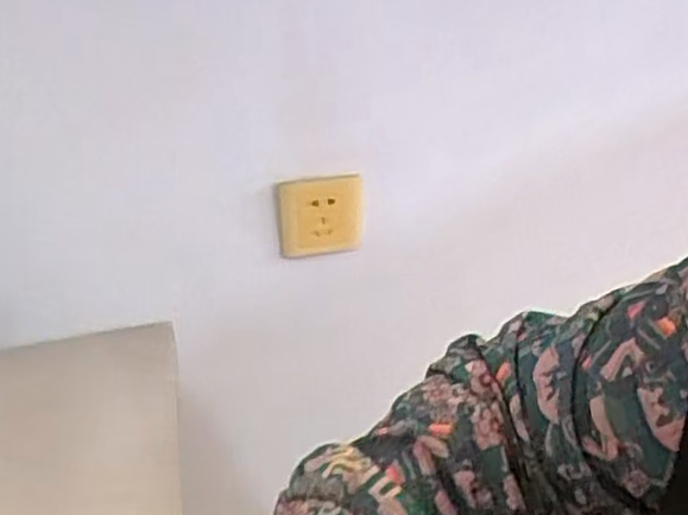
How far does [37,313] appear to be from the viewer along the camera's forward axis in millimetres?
840

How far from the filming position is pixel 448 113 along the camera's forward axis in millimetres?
798

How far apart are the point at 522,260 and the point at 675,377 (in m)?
0.693

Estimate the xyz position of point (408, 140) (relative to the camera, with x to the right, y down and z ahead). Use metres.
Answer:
(0.064, -0.118, 0.805)

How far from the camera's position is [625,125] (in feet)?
2.912

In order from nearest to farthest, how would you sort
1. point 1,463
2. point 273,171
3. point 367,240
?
point 1,463, point 273,171, point 367,240

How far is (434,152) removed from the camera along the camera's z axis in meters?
0.832

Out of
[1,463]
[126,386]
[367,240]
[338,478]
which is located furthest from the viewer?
[367,240]

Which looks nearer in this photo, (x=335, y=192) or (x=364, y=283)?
(x=335, y=192)

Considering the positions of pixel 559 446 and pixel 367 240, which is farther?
pixel 367 240

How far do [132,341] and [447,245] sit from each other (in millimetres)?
472

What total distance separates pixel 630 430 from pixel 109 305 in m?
0.648

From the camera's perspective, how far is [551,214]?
94.3 centimetres

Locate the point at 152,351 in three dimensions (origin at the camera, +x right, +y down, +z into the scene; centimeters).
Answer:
(-12.3, 6.1, 51.7)

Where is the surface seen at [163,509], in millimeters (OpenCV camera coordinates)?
(-90, 126, 401)

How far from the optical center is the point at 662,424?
293 millimetres

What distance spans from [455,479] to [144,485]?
6.73 inches

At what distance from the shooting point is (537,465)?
0.351 m

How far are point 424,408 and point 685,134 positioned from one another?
0.681 metres

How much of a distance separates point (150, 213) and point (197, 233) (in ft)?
0.173

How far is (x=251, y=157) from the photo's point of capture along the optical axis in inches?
28.74

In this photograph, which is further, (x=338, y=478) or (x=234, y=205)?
(x=234, y=205)

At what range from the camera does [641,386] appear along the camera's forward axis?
299 mm
